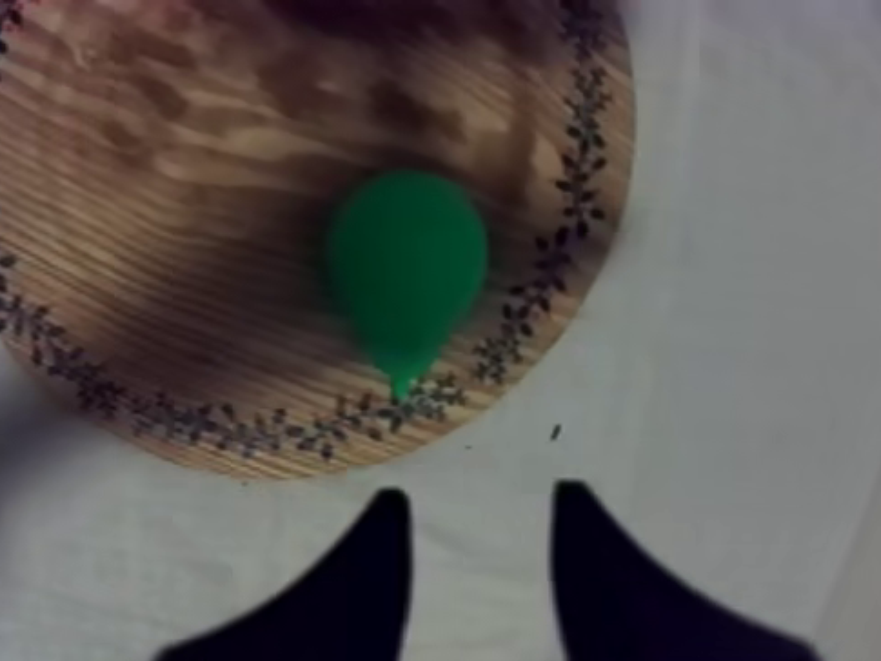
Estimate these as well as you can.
the pear seen at (405, 266) aperture needed: 6cm
distance the pear seen at (405, 266) to the board seen at (157, 220): 11cm
